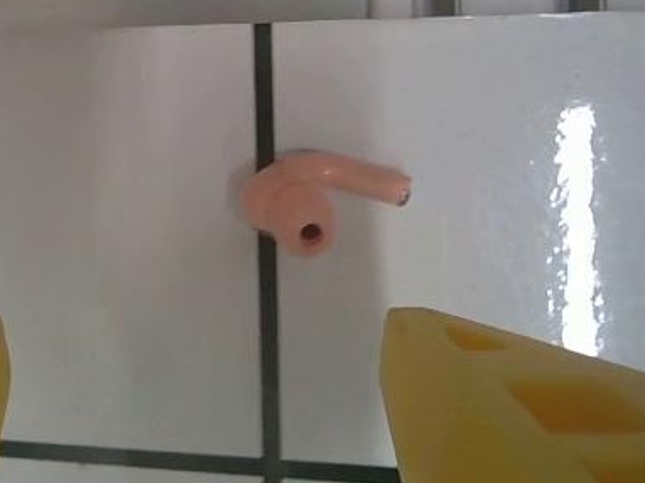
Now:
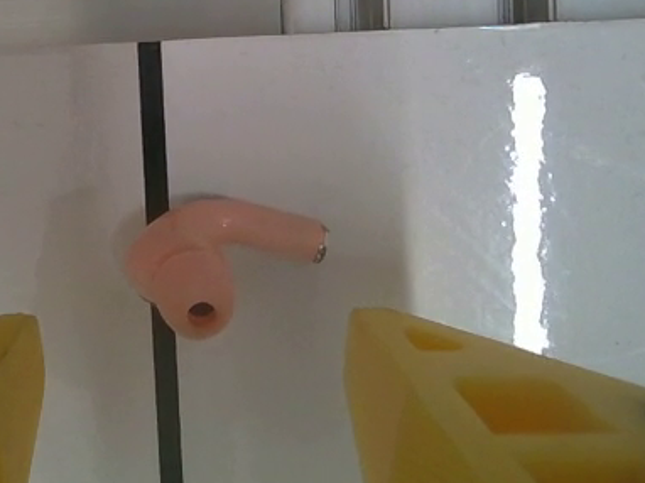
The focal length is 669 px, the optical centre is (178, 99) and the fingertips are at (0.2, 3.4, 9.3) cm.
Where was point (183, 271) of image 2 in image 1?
[295, 200]
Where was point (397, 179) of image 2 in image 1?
[469, 139]
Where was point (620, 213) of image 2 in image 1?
out of view
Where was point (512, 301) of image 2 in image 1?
[567, 246]
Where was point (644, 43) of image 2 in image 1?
out of view
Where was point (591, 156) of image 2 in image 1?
[636, 123]
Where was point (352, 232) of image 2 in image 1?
[431, 181]
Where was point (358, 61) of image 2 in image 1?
[436, 41]
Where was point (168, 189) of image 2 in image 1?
[274, 145]
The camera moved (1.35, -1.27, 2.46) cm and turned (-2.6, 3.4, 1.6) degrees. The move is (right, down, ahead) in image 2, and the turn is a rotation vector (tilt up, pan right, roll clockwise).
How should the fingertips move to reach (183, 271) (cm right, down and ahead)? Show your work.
Match in image 1: (295, 200)
Lens distortion: small
Corrected for the turn = (295, 200) rotated by (2.6, -3.4, -1.6) degrees = (256, 166)
Disparity in y = 166 − 271 = -105 px
Pixels from centre = 166 − 99 = 67 px
Depth = (focal length × move down − pixels from centre × move ahead) / disparity = (669 × (-1.27) − 67 × 2.46) / (-105) = (-849.63 − 164.82) / (-105) = -1014.45 / (-105) = 9.7 cm
Right of the camera = (x − centre x) × depth / focal length = (183 − 178) × 9.7 / 669 = 0.1 cm
Down from the camera = (y − centre y) × depth / focal length = (271 − 99) × 9.7 / 669 = 2.5 cm
From the fingertips = (right, down, depth) − fingertips = (0.1, 2.5, 9.7) − (0.2, 3.4, 9.3) = (-0.1, -0.9, 0.4) cm
If I closed now, would that point be between the fingertips? maybe
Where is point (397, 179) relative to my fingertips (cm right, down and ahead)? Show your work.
Match in image 1: (469, 139)
Lens distortion: small
Corrected for the turn = (469, 139) rotated by (2.6, -3.4, -1.6) degrees = (423, 101)
Disparity in y = 101 − 179 = -78 px
Pixels from centre = 101 − 99 = 2 px
Depth = (focal length × move down − pixels from centre × move ahead) / disparity = (669 × (-1.27) − 2 × 2.46) / (-78) = (-849.63 − 4.92) / (-78) = -854.55 / (-78) = 11.0 cm
Right of the camera = (x − centre x) × depth / focal length = (397 − 178) × 11.0 / 669 = 3.6 cm
Down from the camera = (y − centre y) × depth / focal length = (179 − 99) × 11.0 / 669 = 1.3 cm
From the fingertips = (right, down, depth) − fingertips = (3.6, 1.3, 11.0) − (0.2, 3.4, 9.3) = (3.4, -2.1, 1.7) cm
If I closed now, would that point be between the fingertips? no
